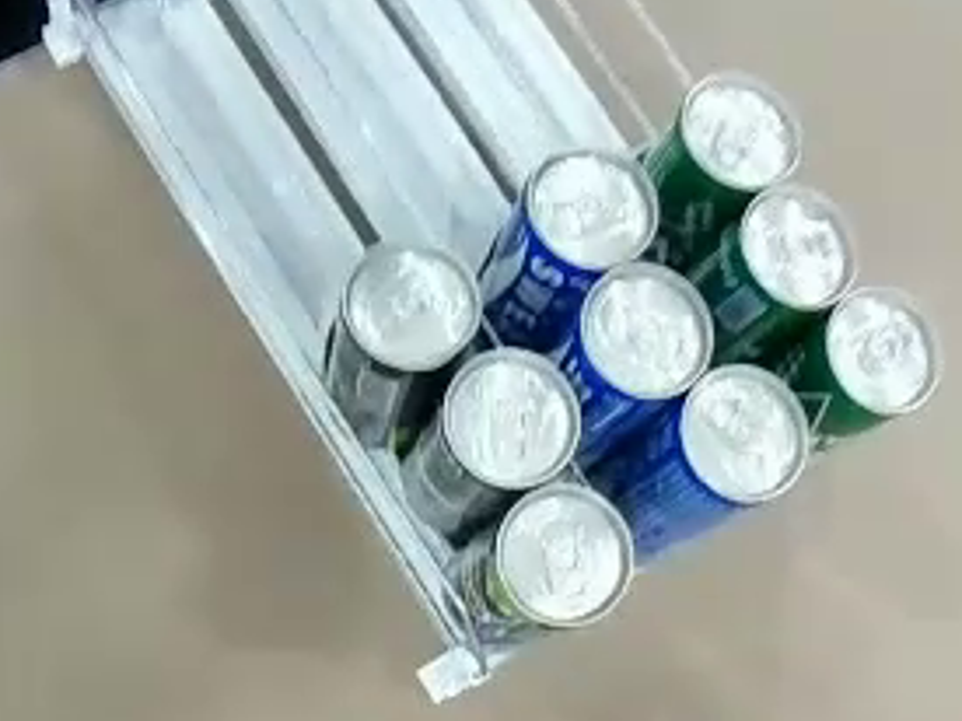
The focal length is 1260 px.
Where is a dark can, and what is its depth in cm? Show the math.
Position in the image: (582, 218)
Edges: (520, 207), (597, 278)
Span in the image = sqrt((597 - 520)**2 + (278 - 207)**2) = 105 px
Physical span ~ 3.9 cm
Depth = focal length * physical span / span in the image = 1260 * 3.9 / 105 = 46.8 cm
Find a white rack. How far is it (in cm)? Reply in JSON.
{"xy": [351, 78], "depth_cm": 60.9}
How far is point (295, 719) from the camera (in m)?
0.55
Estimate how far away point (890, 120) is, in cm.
66.0
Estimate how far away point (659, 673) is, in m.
0.58
